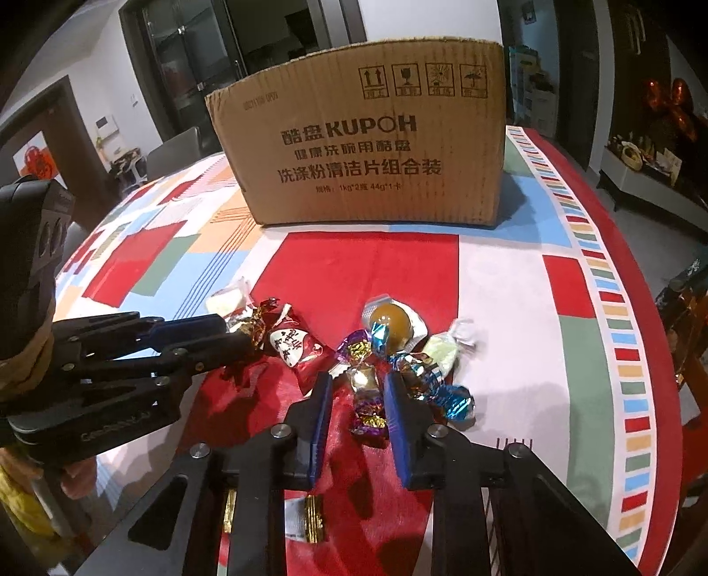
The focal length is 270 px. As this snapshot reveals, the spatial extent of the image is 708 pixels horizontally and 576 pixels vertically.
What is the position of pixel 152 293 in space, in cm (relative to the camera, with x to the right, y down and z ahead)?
(-23.2, -1.4, 24.4)

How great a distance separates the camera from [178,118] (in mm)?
1278

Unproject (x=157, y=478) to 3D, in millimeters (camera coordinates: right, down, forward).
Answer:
(-135, 116, 117)

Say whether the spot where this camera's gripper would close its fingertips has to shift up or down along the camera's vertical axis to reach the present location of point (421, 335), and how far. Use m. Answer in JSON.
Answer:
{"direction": "up", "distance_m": 0.020}

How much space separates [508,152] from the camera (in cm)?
30.7

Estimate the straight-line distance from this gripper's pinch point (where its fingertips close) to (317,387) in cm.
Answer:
3.3

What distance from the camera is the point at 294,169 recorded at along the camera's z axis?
0.20 meters

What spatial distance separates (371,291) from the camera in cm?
18.6

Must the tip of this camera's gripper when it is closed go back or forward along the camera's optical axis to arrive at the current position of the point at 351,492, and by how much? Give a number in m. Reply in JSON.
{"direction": "back", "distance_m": 0.020}

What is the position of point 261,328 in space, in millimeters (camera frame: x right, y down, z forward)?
(-63, 15, 169)

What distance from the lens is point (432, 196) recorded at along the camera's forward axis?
193mm

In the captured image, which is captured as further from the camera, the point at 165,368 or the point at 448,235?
the point at 448,235

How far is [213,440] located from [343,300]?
12.6 centimetres

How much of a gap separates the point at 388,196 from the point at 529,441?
0.637 ft

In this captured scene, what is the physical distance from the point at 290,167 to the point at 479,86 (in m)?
0.16

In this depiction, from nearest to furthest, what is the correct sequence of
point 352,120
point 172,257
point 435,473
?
point 435,473 → point 352,120 → point 172,257

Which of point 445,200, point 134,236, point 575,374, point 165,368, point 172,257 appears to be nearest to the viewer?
point 165,368

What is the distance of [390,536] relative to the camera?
9.2 cm

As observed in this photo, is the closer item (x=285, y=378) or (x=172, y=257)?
(x=285, y=378)

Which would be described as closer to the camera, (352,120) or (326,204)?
(352,120)

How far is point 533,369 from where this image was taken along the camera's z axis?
0.419 ft

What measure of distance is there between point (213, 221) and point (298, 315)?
0.23 m

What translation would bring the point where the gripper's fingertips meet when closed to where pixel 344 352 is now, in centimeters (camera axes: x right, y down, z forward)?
(-0.9, -1.2, 1.1)

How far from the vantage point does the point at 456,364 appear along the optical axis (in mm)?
141

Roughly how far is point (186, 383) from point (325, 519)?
92mm

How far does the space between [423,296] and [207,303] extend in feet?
0.53

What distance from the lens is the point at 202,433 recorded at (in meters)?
0.14
